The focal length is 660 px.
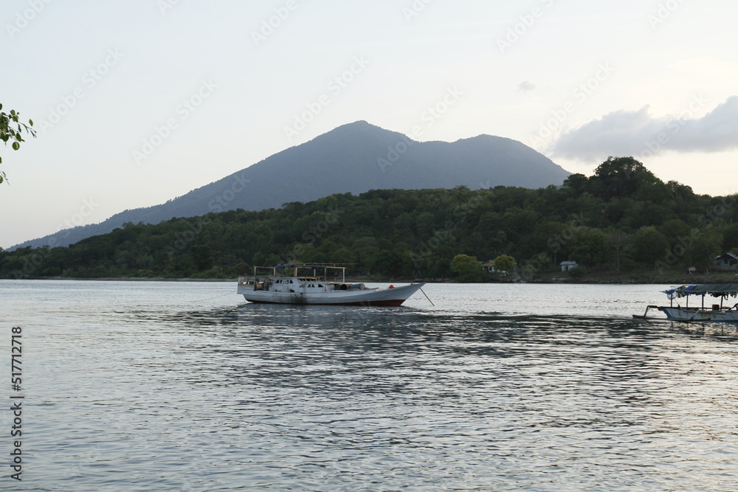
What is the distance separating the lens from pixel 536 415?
21.2 m

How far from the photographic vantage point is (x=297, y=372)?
98.7 feet

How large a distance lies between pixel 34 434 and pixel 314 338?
93.6ft

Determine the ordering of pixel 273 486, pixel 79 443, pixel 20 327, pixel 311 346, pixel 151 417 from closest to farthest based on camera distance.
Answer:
pixel 273 486 < pixel 79 443 < pixel 151 417 < pixel 311 346 < pixel 20 327

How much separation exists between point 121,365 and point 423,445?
66.7ft

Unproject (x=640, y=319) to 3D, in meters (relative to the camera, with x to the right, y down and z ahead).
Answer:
(27.97, 7.59, 68.06)

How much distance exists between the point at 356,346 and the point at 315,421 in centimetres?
2146

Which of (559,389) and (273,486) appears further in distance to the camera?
(559,389)

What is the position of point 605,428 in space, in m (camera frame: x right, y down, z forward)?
(6.96, 5.37, 19.48)

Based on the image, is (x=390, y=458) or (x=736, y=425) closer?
(x=390, y=458)

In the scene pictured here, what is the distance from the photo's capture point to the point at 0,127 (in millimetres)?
9984

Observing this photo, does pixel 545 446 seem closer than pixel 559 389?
Yes

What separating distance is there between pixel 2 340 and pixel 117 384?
22844 millimetres

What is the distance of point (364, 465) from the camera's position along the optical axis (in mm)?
15688

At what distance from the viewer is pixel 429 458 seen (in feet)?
53.7

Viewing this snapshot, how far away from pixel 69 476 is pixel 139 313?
66805 millimetres

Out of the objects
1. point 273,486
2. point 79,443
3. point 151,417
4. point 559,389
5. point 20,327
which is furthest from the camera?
point 20,327

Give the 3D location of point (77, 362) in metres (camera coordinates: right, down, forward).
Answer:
(-14.78, 5.90, 33.50)

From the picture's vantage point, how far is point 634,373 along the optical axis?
30438mm

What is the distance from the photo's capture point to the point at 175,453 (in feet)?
54.5

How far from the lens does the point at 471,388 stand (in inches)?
1032

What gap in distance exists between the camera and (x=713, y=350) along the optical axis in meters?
41.2

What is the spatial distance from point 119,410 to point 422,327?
123 ft
